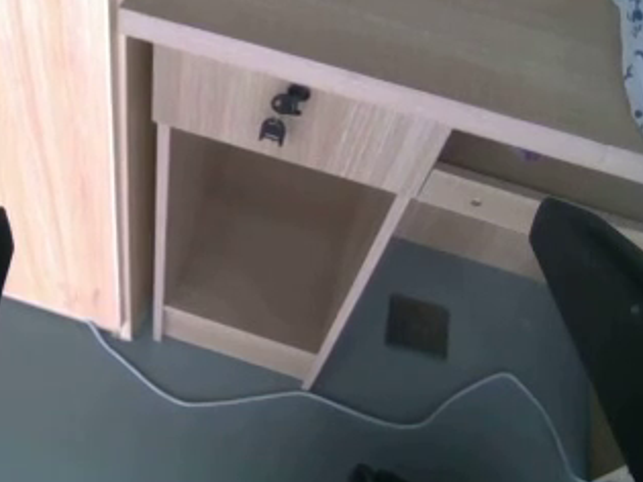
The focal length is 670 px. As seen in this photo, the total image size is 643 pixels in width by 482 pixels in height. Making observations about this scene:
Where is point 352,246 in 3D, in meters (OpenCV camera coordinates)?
(0.041, 0.009, 1.000)

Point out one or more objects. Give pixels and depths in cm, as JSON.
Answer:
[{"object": "open cubby", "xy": [266, 264], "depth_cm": 109.3}]

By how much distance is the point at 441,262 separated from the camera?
132.3cm

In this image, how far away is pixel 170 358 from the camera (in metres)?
1.09

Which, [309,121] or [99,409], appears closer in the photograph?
[309,121]

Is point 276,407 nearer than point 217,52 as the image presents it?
No

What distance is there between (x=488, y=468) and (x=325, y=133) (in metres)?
0.72

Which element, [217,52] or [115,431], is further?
[115,431]

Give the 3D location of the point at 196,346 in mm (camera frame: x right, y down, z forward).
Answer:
(-215, 182, 1116)

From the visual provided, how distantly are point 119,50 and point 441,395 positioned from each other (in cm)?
81.6

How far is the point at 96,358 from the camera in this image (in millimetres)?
1065

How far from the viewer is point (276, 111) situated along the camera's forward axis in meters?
0.60

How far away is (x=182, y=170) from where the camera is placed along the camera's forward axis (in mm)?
809

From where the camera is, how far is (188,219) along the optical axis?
97.5 cm

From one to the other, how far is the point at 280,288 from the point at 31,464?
47.7 centimetres

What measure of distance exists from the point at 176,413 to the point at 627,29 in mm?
800

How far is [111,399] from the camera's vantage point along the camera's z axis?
1034 millimetres

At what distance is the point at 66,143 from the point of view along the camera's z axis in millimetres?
692
